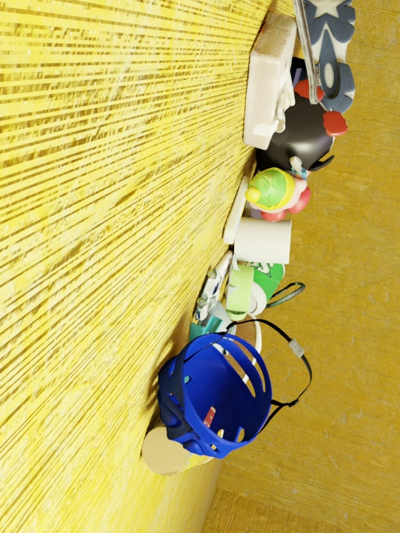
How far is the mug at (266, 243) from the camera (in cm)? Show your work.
Edge pixels: (233, 243), (290, 243)
True span ≈ 10.3 cm
Apparent span = 290 - 233 = 57 px
Focal length ≈ 680 px
Depth = focal length * true span / apparent span = 680 * 10.3 / 57 = 122.9 cm
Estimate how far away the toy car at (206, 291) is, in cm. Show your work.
Edge pixels: (217, 271), (198, 321)
True span ≈ 8.3 cm
Apparent span = sqrt((217 - 198)^2 + (321 - 271)^2) = 53 px
Depth = focal length * true span / apparent span = 680 * 8.3 / 53 = 106.5 cm
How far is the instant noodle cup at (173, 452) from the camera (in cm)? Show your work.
Edge pixels: (153, 427), (206, 463)
True span ≈ 9.0 cm
Apparent span = sqrt((206 - 153)^2 + (463 - 427)^2) = 64 px
Depth = focal length * true span / apparent span = 680 * 9.0 / 64 = 95.6 cm
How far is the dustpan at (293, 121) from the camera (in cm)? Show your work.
Edge pixels: (291, 63), (291, 168)
True span ≈ 21.3 cm
Apparent span = 168 - 63 = 105 px
Depth = focal length * true span / apparent span = 680 * 21.3 / 105 = 137.9 cm
